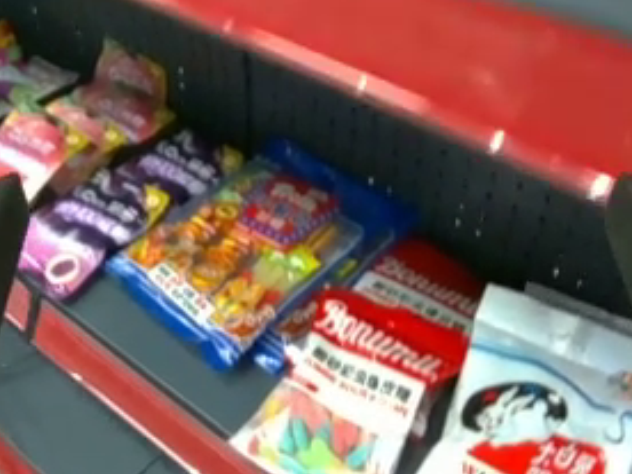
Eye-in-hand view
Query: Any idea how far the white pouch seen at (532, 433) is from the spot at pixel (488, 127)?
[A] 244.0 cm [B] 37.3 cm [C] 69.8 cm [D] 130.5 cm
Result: B
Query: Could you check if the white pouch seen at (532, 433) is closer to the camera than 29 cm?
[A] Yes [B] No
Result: B
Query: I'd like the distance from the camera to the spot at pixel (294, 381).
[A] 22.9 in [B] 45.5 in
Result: A
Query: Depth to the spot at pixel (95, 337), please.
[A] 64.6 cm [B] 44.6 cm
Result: A
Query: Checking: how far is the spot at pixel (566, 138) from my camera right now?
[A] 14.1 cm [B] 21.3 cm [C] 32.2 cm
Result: B
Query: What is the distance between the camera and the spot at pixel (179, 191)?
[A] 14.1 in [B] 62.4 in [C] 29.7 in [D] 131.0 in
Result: C
